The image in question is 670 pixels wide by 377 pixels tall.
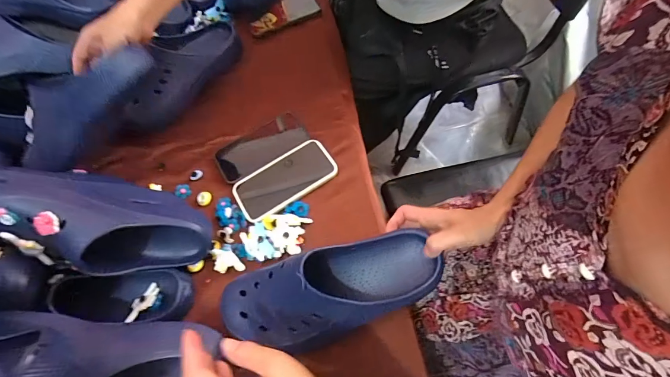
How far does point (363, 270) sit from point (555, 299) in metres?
0.212

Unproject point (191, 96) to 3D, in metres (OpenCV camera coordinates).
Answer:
(-0.288, -0.184, 0.664)

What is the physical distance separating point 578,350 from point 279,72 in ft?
2.085

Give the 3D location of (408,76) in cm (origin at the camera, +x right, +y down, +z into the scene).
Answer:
(17.5, -26.9, 79.4)

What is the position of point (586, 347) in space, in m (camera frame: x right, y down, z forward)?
(0.183, 0.116, 0.241)

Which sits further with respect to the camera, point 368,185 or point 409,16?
point 409,16

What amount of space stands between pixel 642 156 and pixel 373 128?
0.801 m

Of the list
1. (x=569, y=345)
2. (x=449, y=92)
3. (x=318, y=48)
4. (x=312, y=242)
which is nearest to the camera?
(x=569, y=345)

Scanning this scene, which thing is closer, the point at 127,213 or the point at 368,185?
the point at 127,213

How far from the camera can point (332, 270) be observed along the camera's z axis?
0.435m

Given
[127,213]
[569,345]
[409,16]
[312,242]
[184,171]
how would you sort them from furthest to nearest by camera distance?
1. [409,16]
2. [184,171]
3. [312,242]
4. [127,213]
5. [569,345]

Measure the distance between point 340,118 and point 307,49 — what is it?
0.624ft

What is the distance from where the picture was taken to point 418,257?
416 mm

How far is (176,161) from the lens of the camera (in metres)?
0.614

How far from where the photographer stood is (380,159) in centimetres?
128.7

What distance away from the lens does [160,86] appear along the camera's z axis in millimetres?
624

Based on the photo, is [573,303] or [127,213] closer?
[573,303]

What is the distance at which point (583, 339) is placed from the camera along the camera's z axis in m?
0.243

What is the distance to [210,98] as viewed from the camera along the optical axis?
67.7 centimetres

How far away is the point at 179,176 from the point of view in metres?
0.596

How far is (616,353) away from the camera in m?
0.221

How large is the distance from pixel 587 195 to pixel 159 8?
0.608m

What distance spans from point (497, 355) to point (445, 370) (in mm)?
104
